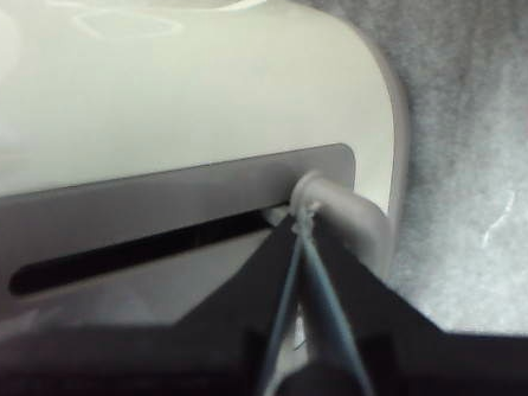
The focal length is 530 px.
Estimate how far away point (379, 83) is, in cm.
17.1
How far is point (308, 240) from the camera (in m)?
0.11
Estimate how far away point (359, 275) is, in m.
0.10
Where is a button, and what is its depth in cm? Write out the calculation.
Location: (334, 199)
Endpoints: (296, 182), (393, 251)
Span in the image = sqrt((393 - 296)^2 + (251 - 182)^2) = 119 px
True span ≈ 3.1 cm
Depth = focal length * true span / span in the image = 530 * 3.1 / 119 = 13.8 cm
